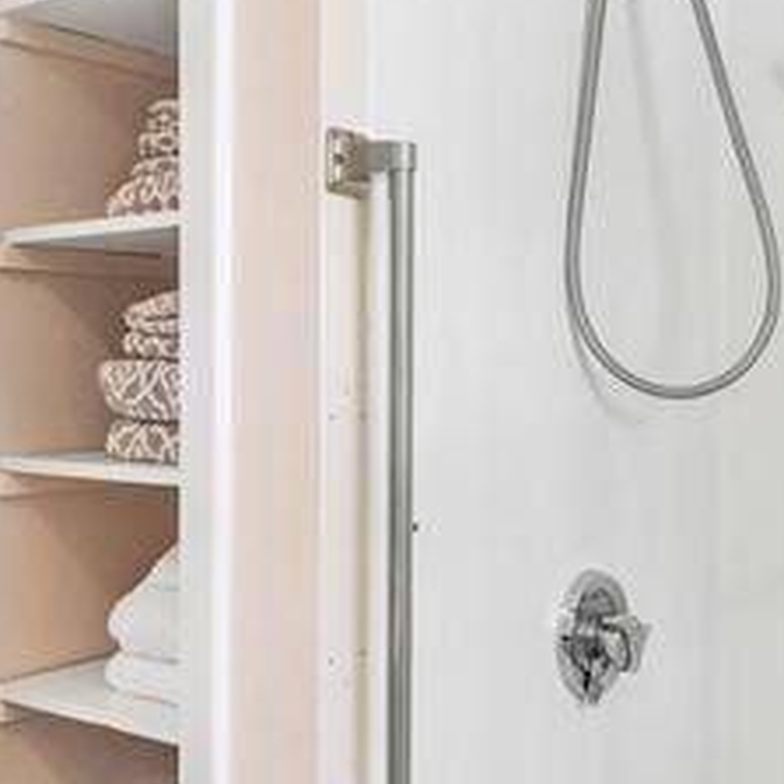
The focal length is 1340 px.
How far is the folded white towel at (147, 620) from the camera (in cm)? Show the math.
Edges: (157, 565), (157, 661)
True span ≈ 12.7 cm
Span in pixels = 661 - 565 = 96 px
Depth = focal length × true span / span in pixels = 1340 × 12.7 / 96 = 177.3 cm
